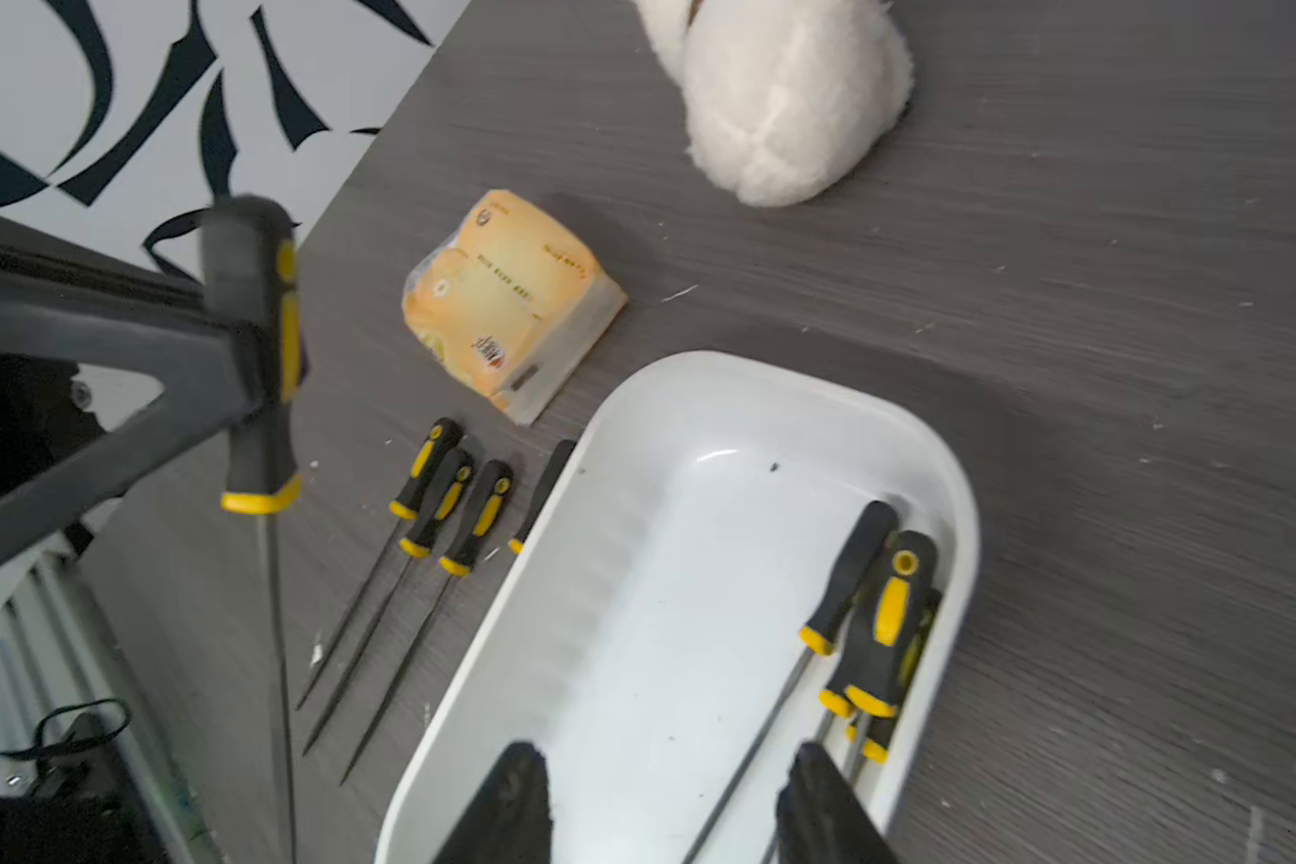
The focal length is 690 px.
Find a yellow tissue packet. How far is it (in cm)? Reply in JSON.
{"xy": [510, 300], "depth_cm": 40.2}
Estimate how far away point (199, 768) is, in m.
0.414
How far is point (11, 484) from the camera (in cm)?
13.9
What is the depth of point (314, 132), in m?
0.689
